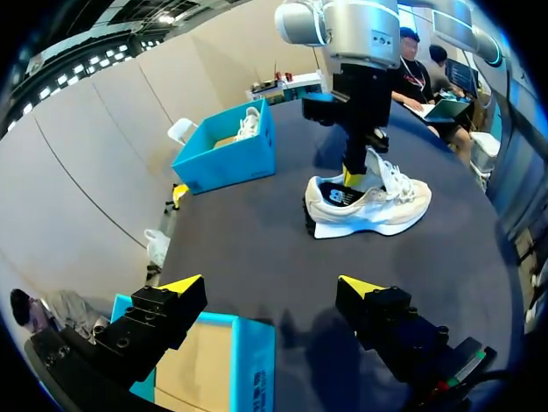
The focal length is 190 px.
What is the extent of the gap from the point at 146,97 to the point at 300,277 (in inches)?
99.58

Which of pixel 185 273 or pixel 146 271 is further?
pixel 146 271

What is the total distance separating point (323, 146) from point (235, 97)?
2.345m

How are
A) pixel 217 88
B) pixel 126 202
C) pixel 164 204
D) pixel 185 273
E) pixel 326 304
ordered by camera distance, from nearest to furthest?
1. pixel 326 304
2. pixel 185 273
3. pixel 126 202
4. pixel 164 204
5. pixel 217 88

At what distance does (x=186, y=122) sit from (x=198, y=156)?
161.0 cm

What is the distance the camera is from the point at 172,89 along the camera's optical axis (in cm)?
184.1

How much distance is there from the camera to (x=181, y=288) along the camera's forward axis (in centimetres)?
7.4

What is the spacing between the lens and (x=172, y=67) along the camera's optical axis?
165.7cm

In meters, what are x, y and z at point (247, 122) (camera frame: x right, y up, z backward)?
(-0.095, 0.301, -0.615)

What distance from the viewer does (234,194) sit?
547 mm

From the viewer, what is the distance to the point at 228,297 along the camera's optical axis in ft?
1.122

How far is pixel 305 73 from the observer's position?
1897 mm

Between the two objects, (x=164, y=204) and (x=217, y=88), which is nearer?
(x=164, y=204)

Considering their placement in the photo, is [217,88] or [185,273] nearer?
[185,273]

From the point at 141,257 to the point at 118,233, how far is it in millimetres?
320

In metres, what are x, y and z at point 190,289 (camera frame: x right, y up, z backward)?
(-0.042, -0.042, -0.080)

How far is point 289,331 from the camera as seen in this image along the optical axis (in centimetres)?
26.8

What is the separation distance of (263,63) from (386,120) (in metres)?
2.433

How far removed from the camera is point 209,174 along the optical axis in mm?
544

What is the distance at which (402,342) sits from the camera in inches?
1.52

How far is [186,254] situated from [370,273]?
1.461 feet

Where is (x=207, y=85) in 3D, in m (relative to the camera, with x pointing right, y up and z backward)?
(-0.957, 1.740, -2.132)

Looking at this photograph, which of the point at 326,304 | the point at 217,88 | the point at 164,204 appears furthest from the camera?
the point at 217,88
